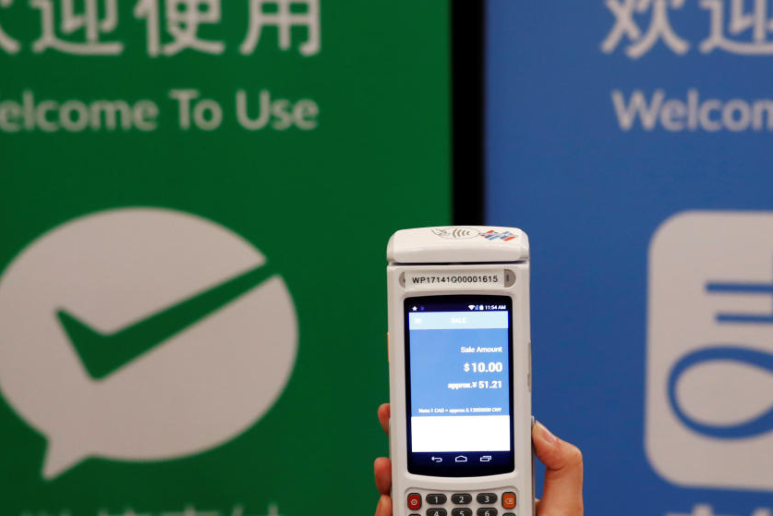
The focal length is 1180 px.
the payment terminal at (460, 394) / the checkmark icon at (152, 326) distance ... 35.0 cm.
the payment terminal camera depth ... 80.6 cm.
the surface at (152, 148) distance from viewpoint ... 100.9 cm.
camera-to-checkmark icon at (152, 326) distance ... 102.8 cm.
